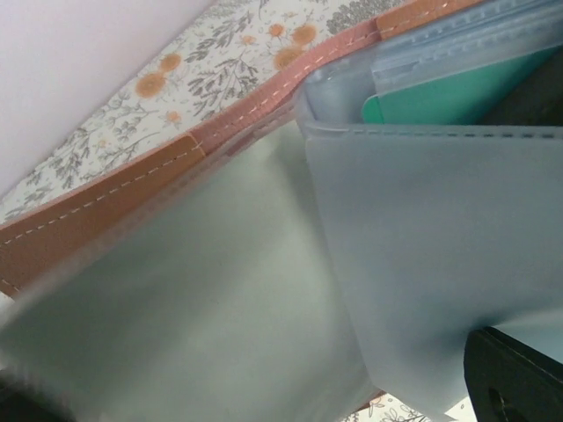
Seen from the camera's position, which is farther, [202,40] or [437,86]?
[202,40]

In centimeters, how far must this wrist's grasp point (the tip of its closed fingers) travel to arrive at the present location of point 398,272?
3.3

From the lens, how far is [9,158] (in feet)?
1.457

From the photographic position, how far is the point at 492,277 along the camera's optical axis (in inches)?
3.01

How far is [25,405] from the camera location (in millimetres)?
66

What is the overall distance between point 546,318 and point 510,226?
0.029 m

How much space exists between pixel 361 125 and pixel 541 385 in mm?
56

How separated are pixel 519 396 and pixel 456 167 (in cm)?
4.7

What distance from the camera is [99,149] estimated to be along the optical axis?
458 millimetres

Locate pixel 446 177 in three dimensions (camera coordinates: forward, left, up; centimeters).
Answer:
(6.6, -2.9, 0.6)

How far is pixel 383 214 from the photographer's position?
0.077 meters

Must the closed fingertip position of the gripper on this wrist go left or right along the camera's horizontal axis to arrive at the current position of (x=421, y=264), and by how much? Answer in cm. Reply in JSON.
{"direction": "right", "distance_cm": 2.8}

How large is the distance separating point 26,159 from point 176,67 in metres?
0.216

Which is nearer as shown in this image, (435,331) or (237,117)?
(237,117)

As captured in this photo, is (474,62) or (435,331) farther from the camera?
(435,331)

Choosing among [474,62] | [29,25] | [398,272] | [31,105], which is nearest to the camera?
[474,62]

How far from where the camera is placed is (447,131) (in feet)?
0.205

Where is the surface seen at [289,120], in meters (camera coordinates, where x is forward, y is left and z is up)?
(0.071, -0.002, 0.017)

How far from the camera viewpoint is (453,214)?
7.1 cm

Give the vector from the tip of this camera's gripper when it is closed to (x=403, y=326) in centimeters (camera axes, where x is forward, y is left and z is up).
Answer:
(0.2, -2.9, 0.5)

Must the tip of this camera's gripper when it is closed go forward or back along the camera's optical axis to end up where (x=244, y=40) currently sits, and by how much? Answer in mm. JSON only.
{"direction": "forward", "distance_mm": 386}

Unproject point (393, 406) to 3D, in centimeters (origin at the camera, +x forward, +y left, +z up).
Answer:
(29.6, -8.8, -15.3)

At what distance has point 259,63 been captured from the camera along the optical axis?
18.14 inches

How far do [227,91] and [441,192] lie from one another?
0.419m

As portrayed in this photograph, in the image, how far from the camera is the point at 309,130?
0.071m

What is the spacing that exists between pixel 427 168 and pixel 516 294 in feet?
0.113

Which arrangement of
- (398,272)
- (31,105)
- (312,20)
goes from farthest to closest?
(312,20)
(31,105)
(398,272)
